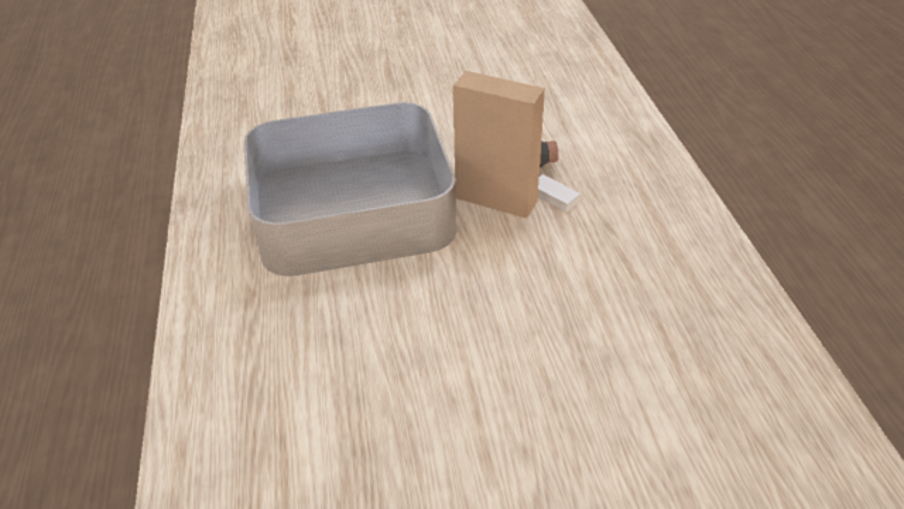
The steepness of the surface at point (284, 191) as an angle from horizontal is 0°.
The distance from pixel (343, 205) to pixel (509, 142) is 24.5cm.
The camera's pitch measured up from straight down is 47°.
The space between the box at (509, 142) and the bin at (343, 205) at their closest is 1.2cm.
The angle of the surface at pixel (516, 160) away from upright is 0°.
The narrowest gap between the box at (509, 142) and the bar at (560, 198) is 0.9cm.
